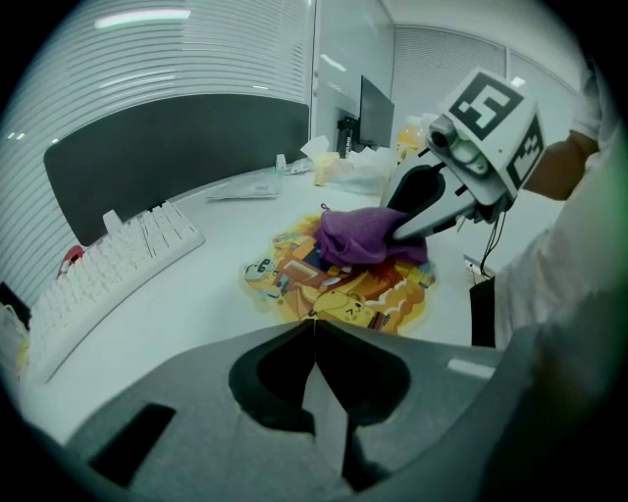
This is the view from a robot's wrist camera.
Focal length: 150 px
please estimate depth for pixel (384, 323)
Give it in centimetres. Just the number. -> 11.3
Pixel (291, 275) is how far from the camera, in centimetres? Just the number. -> 15.0
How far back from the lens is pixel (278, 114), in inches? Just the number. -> 15.7
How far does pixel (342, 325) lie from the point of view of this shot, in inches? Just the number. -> 3.9
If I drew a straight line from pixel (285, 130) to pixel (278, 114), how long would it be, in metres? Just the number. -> 0.067
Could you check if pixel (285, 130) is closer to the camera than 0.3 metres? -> no
